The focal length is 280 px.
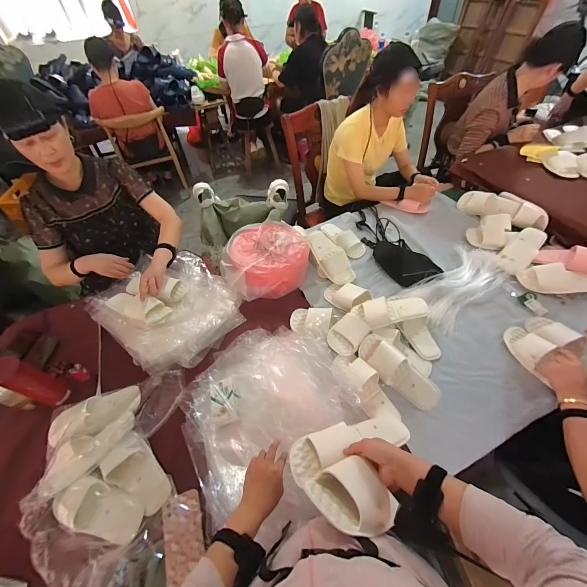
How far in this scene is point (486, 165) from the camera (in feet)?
3.900

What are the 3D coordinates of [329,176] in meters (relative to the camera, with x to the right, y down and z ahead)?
(0.182, -0.581, 1.397)

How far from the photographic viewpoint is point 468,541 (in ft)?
1.184

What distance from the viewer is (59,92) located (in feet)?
6.536

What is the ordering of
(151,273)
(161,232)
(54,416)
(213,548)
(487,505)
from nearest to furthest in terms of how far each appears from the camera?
(487,505) → (213,548) → (54,416) → (151,273) → (161,232)

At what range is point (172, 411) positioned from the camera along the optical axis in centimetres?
72.1

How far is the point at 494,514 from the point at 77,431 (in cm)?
84.9

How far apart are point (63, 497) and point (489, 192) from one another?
1632 millimetres

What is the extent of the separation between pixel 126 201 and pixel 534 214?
1507 millimetres

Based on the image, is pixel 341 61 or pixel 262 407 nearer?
pixel 262 407

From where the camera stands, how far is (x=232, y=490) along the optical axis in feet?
2.034

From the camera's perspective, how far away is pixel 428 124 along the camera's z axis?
5.022ft

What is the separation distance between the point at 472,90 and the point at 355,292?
1.350m

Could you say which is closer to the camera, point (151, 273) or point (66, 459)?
point (66, 459)

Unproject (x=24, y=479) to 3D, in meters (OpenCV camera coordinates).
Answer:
(-0.644, 0.446, 0.672)

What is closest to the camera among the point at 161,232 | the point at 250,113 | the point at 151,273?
the point at 151,273

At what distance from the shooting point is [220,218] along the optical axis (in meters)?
1.414

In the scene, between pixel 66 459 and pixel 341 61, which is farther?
pixel 341 61

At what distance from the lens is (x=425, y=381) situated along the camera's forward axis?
28.97 inches

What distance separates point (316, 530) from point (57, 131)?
45.89 inches

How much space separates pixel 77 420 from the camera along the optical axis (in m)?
0.695

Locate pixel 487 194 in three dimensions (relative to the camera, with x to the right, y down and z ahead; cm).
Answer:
(78.3, -40.0, 113.7)

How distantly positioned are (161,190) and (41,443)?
230.9cm
